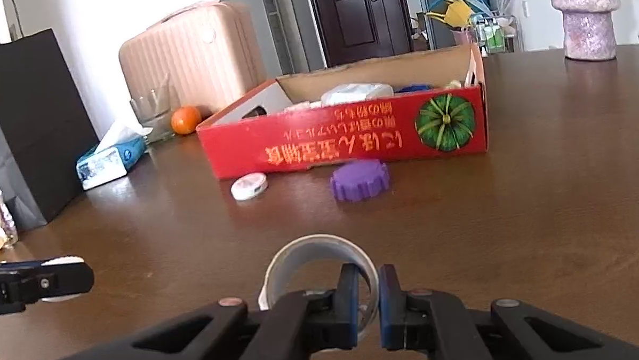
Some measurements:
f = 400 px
Query: If one person said the white round lid located at (246, 188) is left of the purple cap located at (358, 181) and another said the purple cap located at (358, 181) is left of the white round lid located at (246, 188), which claim would be right, the first claim or the second claim?
Result: The first claim
Query: Is it untrue that the purple cap located at (358, 181) is not right of the white round lid located at (246, 188)?
Result: Yes
